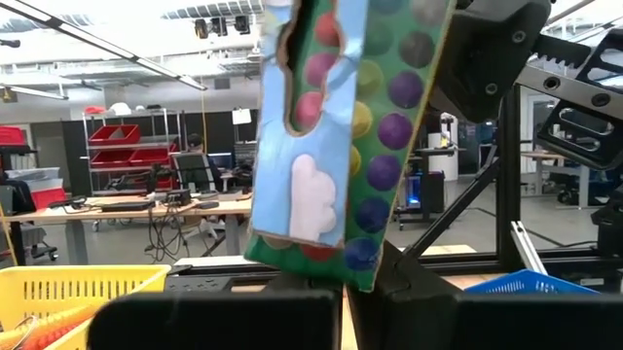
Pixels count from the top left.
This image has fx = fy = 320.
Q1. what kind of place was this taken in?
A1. it looks like an indoor workshop or lab with desks, shelves and equipment.

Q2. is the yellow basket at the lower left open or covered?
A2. it's open at the top, with no lid on it.

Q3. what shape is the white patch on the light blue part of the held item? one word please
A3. cloud

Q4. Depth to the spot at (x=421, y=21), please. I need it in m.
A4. approximately 0.06 meters

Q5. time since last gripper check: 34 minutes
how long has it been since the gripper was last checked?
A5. 34 minutes

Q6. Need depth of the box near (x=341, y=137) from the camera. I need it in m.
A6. approximately 0.06 meters

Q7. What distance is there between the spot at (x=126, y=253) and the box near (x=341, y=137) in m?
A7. approximately 3.60 meters

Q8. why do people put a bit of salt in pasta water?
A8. it seasons the pasta as it cooks so it doesn't taste bland.

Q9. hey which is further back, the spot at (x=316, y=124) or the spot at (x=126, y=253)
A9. the spot at (x=126, y=253)

